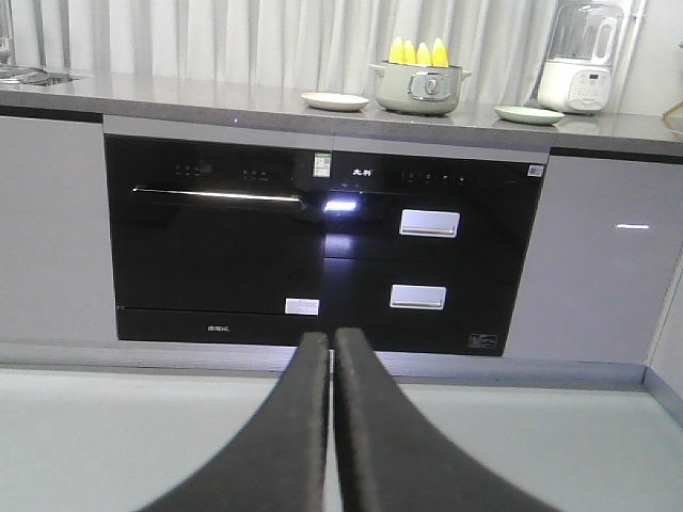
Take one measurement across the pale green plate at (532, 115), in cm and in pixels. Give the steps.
Physical size ≈ 17.9 cm
Edge pixels: (496, 112), (561, 119)
Size in pixels = sqrt((561 - 496)^2 + (119 - 112)^2) = 65 px
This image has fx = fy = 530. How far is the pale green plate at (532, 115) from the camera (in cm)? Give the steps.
Distance from the camera = focal length * physical size / size in pixels = 530 * 17.9 / 65 = 146.0 cm
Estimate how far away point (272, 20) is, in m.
1.868
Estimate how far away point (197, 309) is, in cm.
155.5
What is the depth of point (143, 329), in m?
1.569
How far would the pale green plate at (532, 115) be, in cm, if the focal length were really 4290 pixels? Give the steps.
Distance from the camera = focal length * physical size / size in pixels = 4290 * 17.9 / 65 = 1181.4 cm
